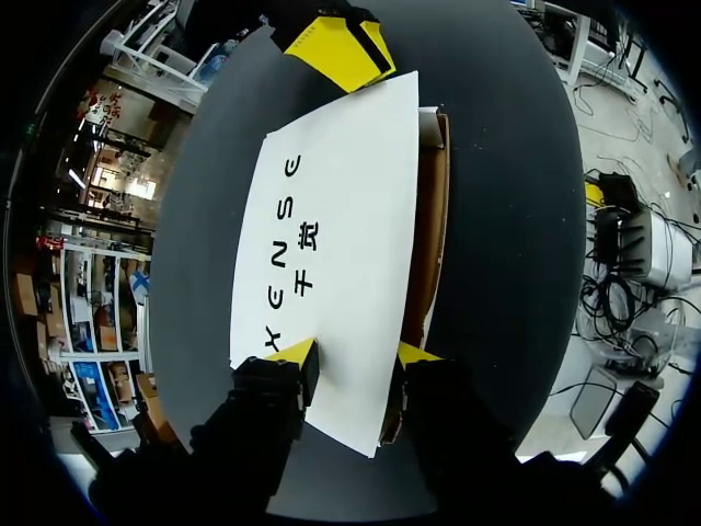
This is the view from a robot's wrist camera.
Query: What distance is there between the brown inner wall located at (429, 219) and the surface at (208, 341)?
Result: 28.9 centimeters
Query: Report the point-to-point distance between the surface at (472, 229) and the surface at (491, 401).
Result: 11.3 centimeters
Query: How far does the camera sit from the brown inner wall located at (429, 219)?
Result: 13.4 centimeters
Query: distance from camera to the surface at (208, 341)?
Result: 24.4 centimeters
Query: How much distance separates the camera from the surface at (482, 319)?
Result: 12.0 centimeters
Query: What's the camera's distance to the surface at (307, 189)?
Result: 12.1 centimeters
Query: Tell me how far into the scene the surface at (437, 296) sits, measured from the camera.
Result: 13.4 centimeters
